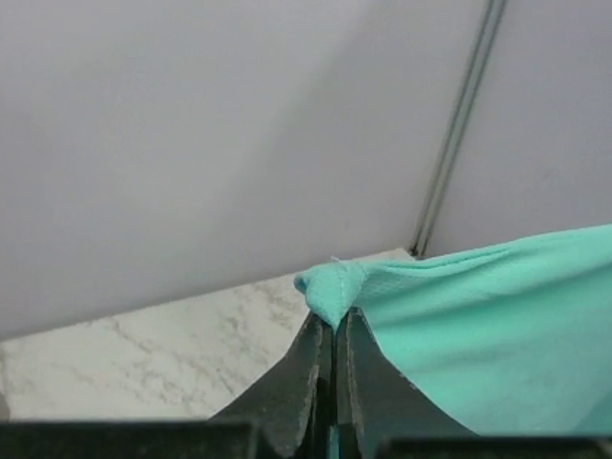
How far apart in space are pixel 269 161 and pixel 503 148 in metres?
0.447

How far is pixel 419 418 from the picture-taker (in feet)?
0.251

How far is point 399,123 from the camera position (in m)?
1.053

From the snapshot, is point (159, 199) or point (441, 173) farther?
point (441, 173)

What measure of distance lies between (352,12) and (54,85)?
1.431ft

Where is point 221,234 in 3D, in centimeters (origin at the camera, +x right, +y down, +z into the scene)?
(-14.0, 0.9, 96.7)

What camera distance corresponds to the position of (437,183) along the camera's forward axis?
119.1 cm

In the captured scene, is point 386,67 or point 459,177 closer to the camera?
point 386,67

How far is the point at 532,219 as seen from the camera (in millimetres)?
1028

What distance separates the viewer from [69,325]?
2.921 feet

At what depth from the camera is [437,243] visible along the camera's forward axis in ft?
4.075

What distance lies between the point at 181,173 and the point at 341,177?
30.6cm

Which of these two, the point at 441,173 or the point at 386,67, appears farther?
the point at 441,173

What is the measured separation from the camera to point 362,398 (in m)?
0.085

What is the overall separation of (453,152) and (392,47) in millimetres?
295

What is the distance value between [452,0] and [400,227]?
0.463 metres

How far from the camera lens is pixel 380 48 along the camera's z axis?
3.072 feet

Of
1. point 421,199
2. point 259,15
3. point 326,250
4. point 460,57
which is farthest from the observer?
point 421,199

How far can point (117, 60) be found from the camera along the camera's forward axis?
2.391 feet

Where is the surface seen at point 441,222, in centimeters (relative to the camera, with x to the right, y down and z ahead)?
(29.3, -1.4, 122.0)

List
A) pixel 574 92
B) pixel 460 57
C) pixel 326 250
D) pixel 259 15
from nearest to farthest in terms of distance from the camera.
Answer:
pixel 259 15
pixel 574 92
pixel 460 57
pixel 326 250

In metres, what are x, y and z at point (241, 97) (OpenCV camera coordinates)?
(-0.093, -0.193, 0.848)

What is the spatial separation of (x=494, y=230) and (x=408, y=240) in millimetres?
213
